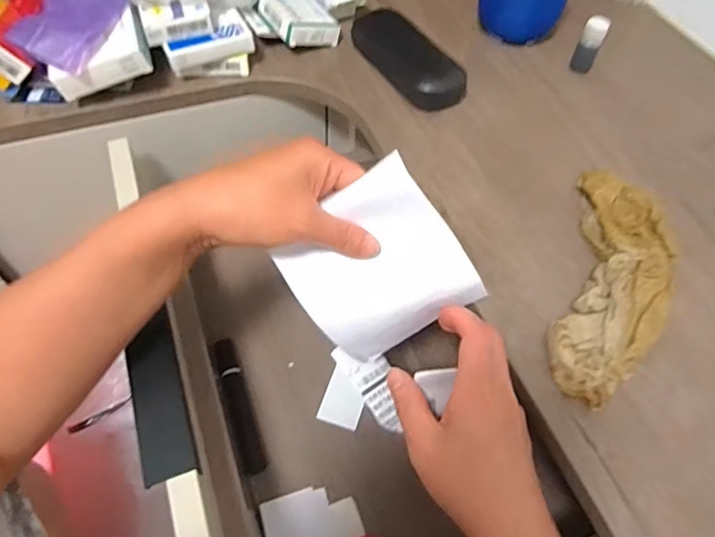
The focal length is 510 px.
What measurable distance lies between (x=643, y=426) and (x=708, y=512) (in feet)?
0.18

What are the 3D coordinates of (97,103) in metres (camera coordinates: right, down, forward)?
(-0.245, -0.155, 0.480)

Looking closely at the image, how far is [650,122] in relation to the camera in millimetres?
492

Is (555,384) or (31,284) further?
(555,384)

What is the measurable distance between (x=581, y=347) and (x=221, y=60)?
1.351 feet

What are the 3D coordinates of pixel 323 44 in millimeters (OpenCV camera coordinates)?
(-36, -237, 539)

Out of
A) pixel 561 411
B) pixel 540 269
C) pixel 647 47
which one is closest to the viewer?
pixel 561 411

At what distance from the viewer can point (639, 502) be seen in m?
0.30

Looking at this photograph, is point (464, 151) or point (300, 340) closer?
point (464, 151)

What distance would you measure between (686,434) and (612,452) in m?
0.05

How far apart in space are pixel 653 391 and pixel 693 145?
0.862 feet

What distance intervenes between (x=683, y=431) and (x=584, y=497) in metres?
0.08

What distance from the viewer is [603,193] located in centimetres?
40.5

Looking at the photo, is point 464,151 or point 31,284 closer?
point 31,284

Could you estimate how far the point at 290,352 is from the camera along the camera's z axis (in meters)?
0.52

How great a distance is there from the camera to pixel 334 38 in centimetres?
54.0

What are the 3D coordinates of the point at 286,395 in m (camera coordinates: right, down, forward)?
(-0.069, 0.123, 0.491)

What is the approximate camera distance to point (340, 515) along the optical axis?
17.01 inches

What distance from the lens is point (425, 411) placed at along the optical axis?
12.64 inches

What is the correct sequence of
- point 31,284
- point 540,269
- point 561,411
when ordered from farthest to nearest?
point 540,269, point 561,411, point 31,284

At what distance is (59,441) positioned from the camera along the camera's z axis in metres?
0.69

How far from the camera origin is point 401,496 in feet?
1.44

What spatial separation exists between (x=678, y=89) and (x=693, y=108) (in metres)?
0.04
